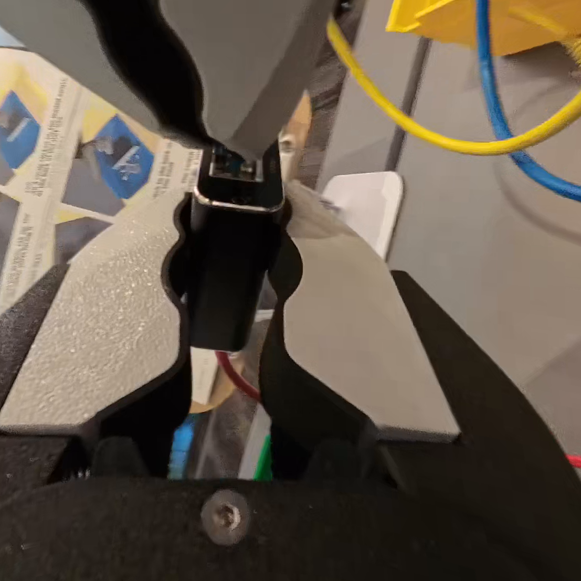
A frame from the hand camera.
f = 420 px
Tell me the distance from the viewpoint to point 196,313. 12 cm
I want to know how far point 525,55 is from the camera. 33 cm
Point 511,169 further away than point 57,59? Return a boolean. true
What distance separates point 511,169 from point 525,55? 10 cm
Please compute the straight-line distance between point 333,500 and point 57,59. 8 cm
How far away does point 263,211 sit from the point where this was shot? 10 cm
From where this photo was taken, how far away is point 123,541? 5 cm
